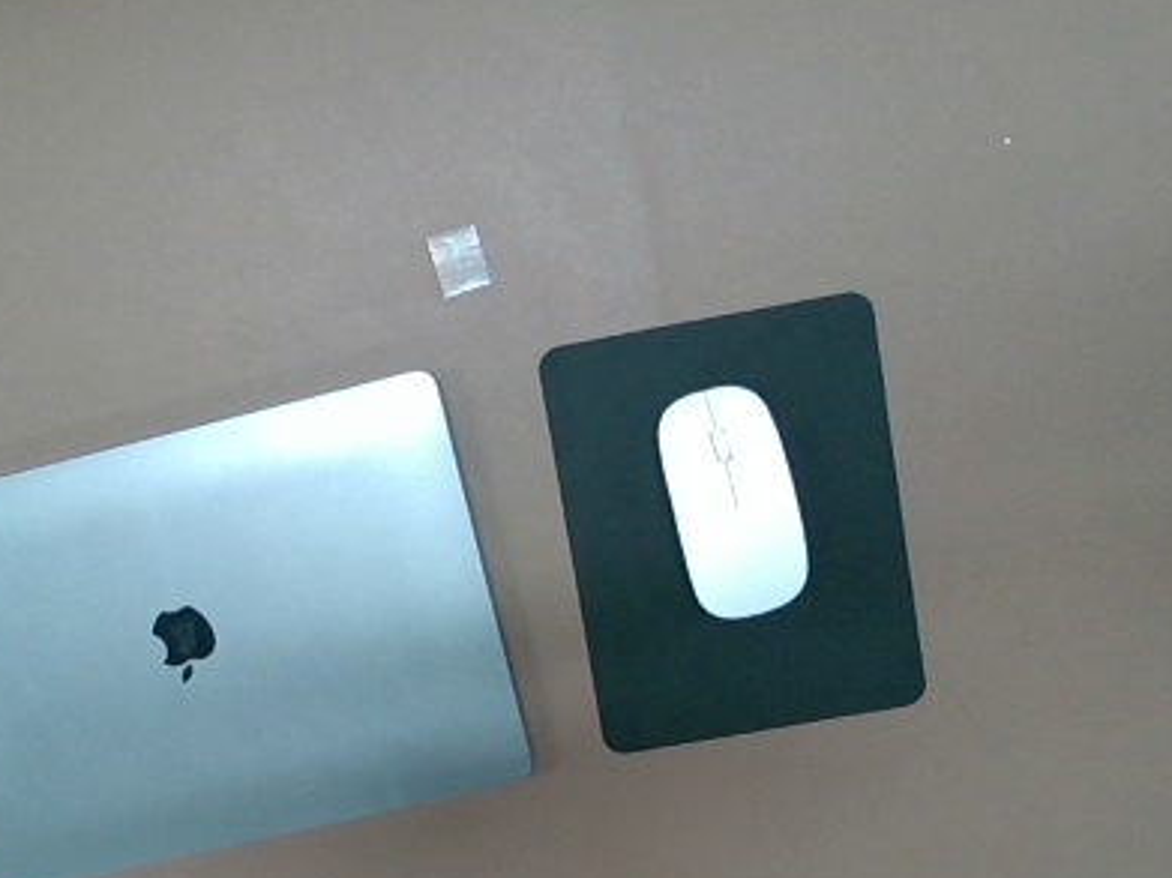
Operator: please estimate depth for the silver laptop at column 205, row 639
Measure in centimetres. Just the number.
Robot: 57.9
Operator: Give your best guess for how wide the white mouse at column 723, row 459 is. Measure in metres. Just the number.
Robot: 0.058
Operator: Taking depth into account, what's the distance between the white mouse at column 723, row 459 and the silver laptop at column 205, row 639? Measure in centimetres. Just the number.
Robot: 26.9
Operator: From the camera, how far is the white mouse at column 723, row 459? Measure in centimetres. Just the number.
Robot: 55.6
